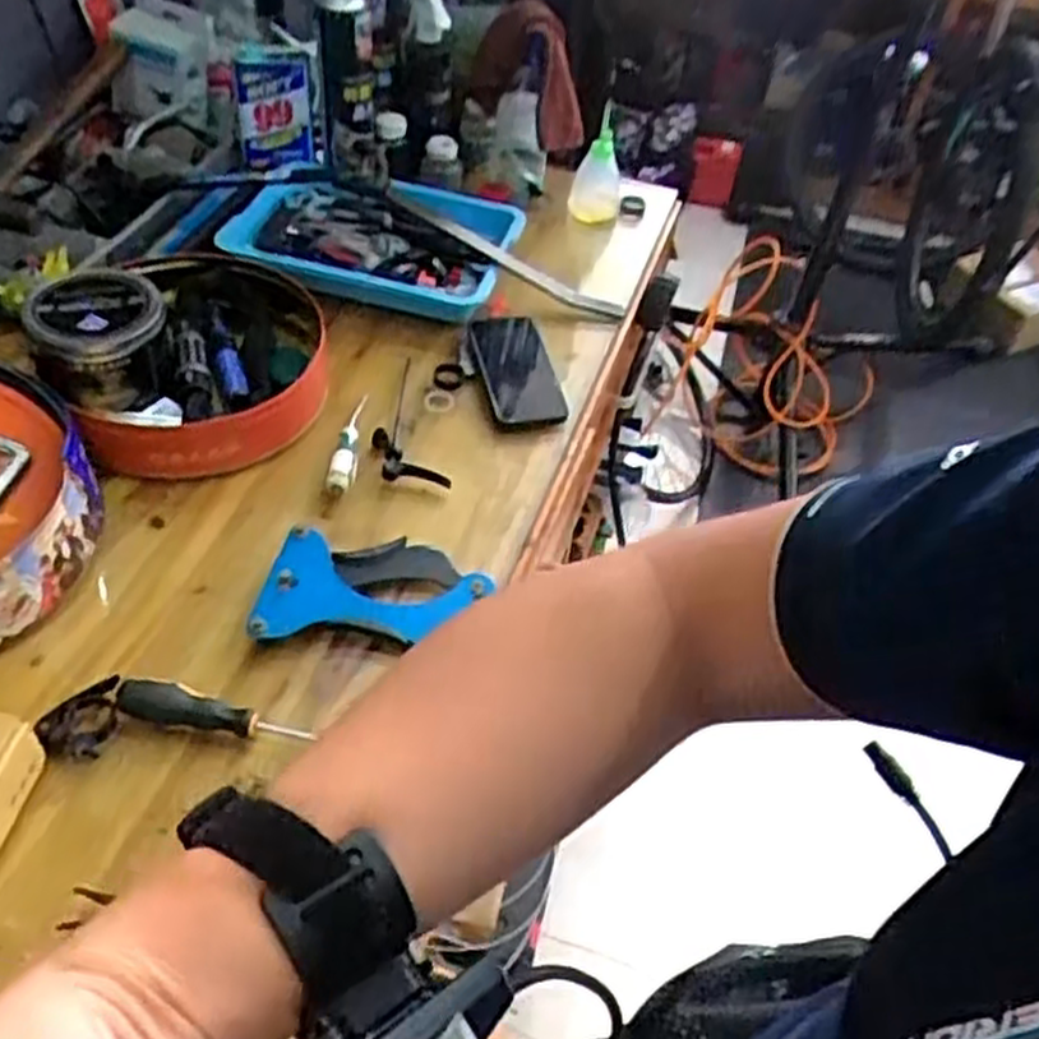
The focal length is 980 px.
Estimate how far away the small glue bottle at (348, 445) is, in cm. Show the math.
Endpoints: (365, 395), (339, 496)
True size: about 10.2 cm
Apparent size = sqrt((365 - 339)^2 + (496 - 395)^2) = 104 px
Depth = focal length * true size / apparent size = 980 * 10.2 / 104 = 96.1 cm
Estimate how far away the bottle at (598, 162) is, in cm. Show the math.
Endpoints: (606, 102), (605, 224)
True size: about 16.9 cm
Apparent size = sqrt((606 - 605)^2 + (224 - 102)^2) = 122 px
Depth = focal length * true size / apparent size = 980 * 16.9 / 122 = 135.8 cm
